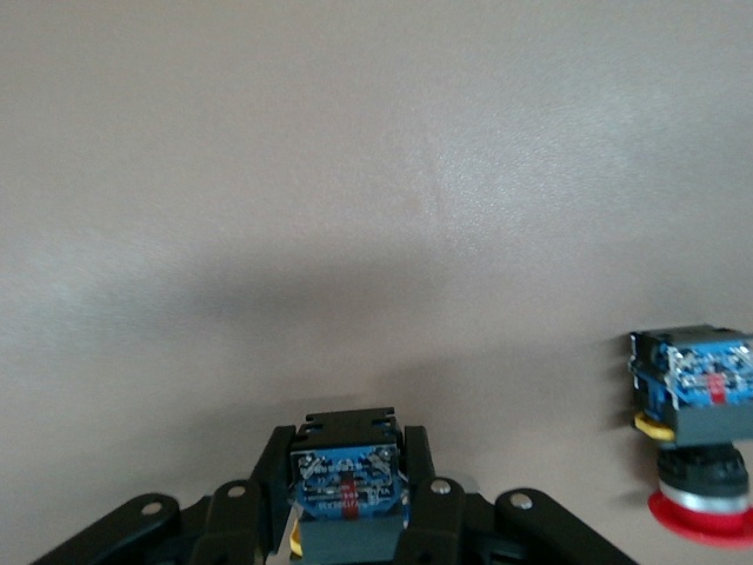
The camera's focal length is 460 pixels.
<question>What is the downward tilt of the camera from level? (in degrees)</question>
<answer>84</answer>
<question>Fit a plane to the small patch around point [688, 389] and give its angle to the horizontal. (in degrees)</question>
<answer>4</answer>
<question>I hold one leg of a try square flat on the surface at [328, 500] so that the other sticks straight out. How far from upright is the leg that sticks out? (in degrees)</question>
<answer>5</answer>
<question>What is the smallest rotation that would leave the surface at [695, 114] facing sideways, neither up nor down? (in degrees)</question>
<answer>90</answer>
